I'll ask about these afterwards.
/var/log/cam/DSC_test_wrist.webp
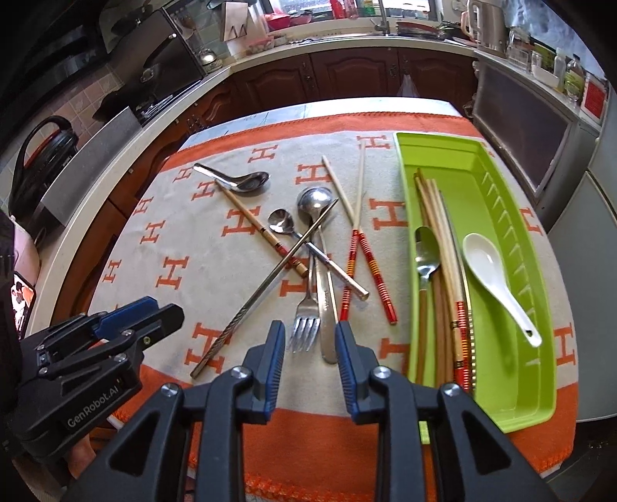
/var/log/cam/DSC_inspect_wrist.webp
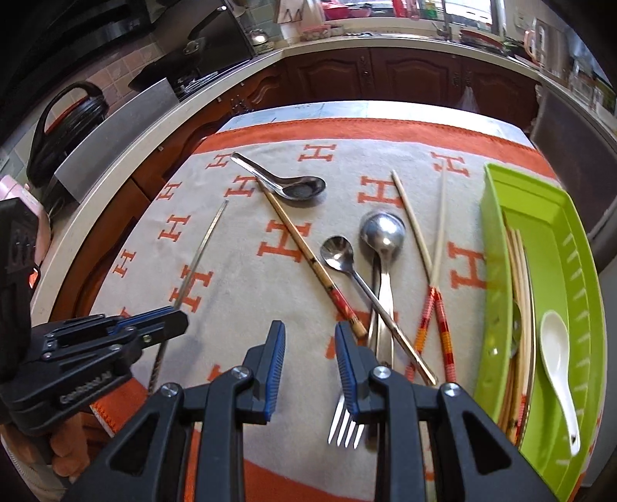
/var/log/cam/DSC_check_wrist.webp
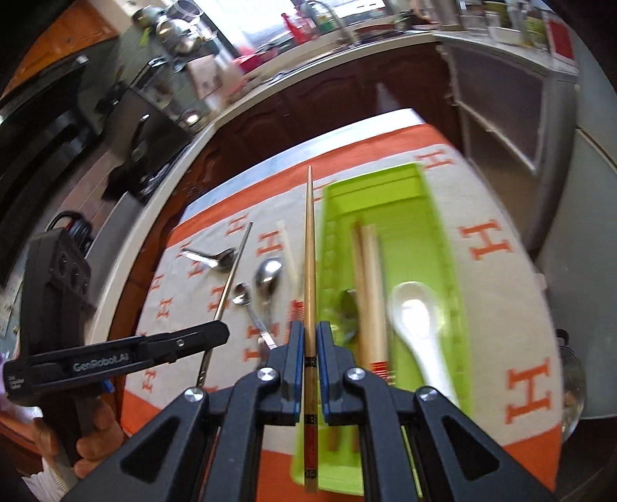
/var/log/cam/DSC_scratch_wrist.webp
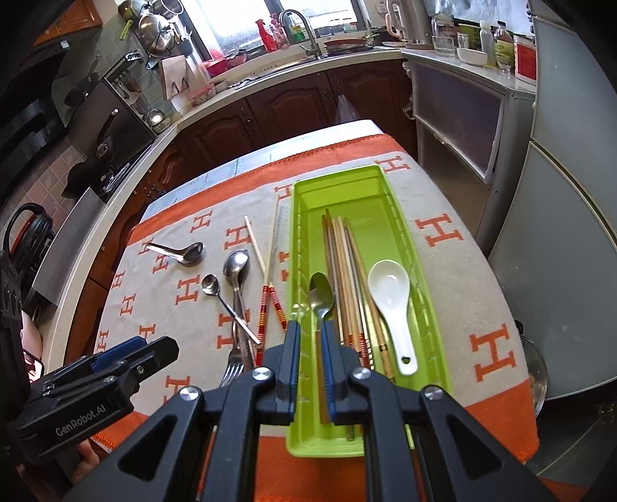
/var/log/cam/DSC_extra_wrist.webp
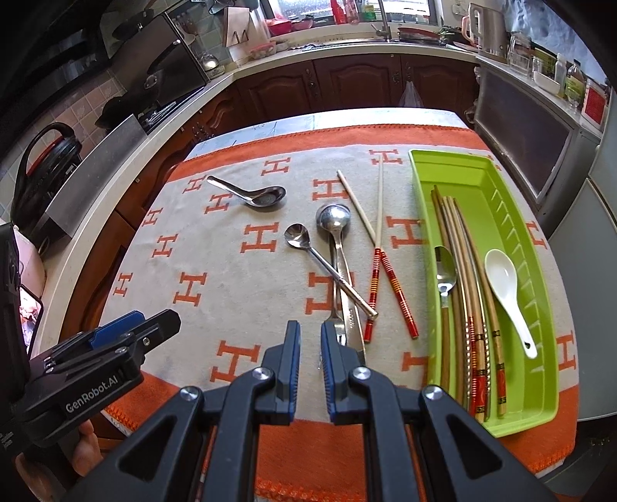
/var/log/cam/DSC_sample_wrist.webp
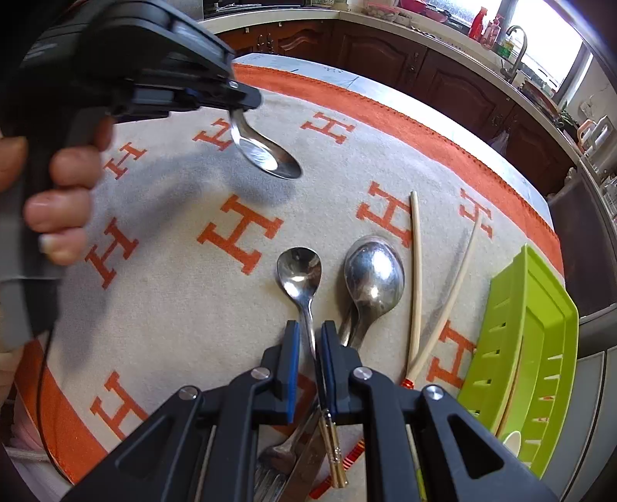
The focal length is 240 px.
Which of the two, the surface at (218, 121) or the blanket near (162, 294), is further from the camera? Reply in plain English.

The surface at (218, 121) is deeper.

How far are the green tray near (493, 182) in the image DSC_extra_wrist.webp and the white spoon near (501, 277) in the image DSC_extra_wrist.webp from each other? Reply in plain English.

That's roughly 5.0 inches.

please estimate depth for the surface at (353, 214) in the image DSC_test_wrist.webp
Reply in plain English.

9.3 inches from the camera.

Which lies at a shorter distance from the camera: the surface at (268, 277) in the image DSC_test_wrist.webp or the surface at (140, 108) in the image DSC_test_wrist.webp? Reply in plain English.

Going with the surface at (268, 277) in the image DSC_test_wrist.webp.

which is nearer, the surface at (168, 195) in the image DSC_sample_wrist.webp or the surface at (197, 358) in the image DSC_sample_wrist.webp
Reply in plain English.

That's the surface at (197, 358) in the image DSC_sample_wrist.webp.

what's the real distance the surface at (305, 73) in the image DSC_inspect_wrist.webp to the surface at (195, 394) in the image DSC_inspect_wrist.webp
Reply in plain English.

The distance is about 43.0 inches.

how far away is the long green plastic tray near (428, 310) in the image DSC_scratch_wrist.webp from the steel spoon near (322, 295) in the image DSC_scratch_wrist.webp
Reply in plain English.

The distance is about 4.1 inches.

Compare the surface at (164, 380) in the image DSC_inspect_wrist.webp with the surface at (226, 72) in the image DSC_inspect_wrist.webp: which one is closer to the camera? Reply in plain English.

The closer one is the surface at (164, 380) in the image DSC_inspect_wrist.webp.

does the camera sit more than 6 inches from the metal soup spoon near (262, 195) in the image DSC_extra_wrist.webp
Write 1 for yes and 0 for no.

1

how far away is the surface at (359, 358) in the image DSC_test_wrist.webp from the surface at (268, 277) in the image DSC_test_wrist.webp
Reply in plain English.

Just about 5.7 inches.

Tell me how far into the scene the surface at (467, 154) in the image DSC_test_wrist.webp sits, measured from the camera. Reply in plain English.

It's 8.8 inches away.

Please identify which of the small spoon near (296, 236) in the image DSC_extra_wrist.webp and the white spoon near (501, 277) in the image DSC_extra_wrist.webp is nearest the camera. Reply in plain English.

The white spoon sits closer.

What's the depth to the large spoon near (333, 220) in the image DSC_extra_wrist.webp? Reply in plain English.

10.1 inches or so.

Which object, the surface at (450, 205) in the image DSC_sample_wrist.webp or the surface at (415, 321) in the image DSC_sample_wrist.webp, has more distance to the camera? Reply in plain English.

The surface at (450, 205) in the image DSC_sample_wrist.webp is farther.

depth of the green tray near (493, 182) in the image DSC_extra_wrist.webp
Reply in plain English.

The camera is 8.4 inches from the green tray near (493, 182) in the image DSC_extra_wrist.webp.

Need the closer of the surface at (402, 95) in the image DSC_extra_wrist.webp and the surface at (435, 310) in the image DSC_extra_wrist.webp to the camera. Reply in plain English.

The closer one is the surface at (435, 310) in the image DSC_extra_wrist.webp.

